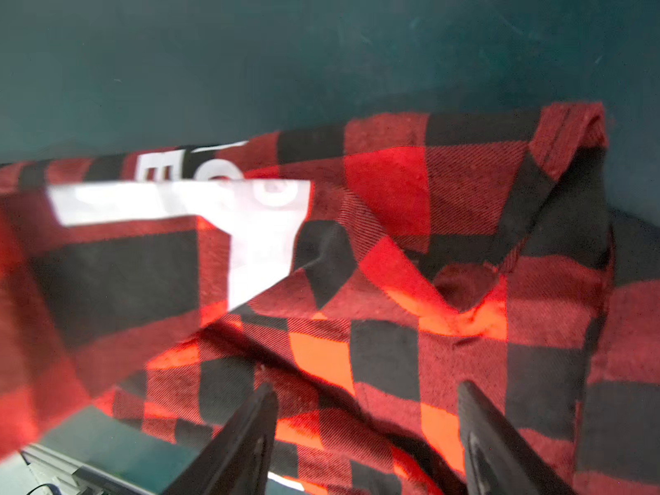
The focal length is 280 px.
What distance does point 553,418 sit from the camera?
11.6 centimetres

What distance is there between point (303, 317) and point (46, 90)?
247mm

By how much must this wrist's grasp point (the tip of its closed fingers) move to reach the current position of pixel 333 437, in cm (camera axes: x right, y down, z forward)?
(-0.6, 5.5, 6.9)

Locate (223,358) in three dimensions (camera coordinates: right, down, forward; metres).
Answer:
(-0.066, 0.066, 0.185)

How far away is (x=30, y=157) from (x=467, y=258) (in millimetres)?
348

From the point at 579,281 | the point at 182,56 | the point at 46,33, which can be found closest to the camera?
the point at 579,281

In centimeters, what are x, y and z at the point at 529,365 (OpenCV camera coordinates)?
(8.8, 4.9, 11.5)

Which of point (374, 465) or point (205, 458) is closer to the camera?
point (205, 458)

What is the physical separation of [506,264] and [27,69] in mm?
333

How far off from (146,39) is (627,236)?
0.243 m

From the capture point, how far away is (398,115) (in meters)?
0.107

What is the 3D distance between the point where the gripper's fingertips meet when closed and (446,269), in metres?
0.061

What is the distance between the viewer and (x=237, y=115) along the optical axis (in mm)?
153

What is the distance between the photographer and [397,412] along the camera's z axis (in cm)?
15.3

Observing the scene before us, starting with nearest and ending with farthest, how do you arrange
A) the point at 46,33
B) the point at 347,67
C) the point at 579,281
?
1. the point at 579,281
2. the point at 347,67
3. the point at 46,33

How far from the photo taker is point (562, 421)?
0.115 m

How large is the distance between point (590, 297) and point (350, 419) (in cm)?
13.8

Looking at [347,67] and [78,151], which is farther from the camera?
[78,151]

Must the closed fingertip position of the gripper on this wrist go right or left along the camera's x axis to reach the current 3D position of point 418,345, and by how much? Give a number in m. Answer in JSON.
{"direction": "right", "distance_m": 0.035}

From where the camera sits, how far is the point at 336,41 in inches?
4.67

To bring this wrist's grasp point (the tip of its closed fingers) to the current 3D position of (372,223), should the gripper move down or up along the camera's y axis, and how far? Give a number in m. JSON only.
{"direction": "up", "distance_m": 0.057}

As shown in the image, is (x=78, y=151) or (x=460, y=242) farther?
(x=78, y=151)

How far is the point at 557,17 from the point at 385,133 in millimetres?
66

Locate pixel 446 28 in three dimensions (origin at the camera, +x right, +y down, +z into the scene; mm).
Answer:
(44, -78, 99)

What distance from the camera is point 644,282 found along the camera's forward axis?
0.084 meters

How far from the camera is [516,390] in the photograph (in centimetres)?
12.0

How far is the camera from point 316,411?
170 mm
